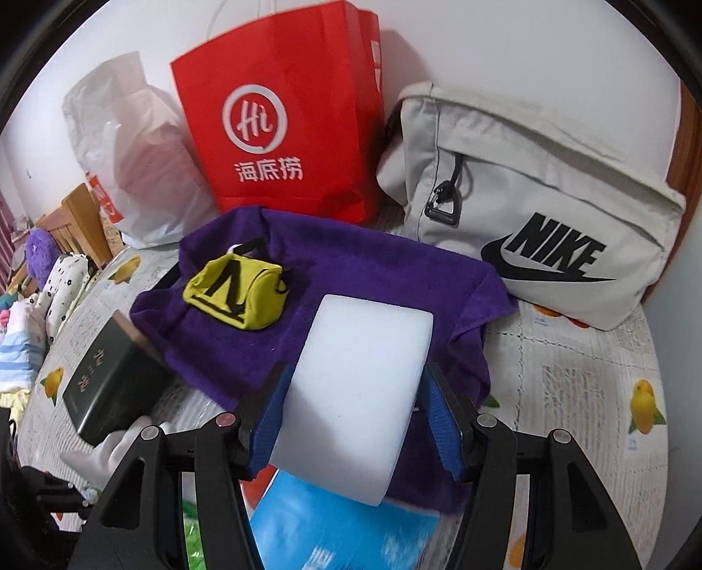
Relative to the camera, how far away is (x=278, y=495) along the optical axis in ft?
0.35

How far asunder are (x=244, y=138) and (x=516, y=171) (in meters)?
0.28

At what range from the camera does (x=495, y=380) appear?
0.637 feet

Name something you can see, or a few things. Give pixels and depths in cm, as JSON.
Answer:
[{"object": "white sponge block", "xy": [356, 395], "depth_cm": 10.1}, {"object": "purple towel", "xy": [351, 281], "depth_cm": 27.0}, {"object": "yellow pouch", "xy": [239, 294], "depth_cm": 24.9}]

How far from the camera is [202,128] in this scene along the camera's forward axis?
0.25m

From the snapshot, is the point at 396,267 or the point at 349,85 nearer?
the point at 349,85

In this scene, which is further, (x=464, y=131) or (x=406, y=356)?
(x=464, y=131)

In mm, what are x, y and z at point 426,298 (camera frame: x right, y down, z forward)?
(64, 0, 245)

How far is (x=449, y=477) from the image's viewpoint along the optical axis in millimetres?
126

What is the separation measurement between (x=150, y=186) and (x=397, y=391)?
1.299 ft

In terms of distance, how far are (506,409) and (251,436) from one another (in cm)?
19.0

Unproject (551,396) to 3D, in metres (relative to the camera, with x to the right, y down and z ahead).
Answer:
(0.166, 0.084, 0.176)

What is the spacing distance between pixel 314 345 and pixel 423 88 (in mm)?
220

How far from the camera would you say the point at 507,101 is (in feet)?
0.51

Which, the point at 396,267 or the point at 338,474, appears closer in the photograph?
the point at 338,474

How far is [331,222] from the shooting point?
0.938 ft

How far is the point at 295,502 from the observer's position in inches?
4.06

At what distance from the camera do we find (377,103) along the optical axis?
25.1 centimetres
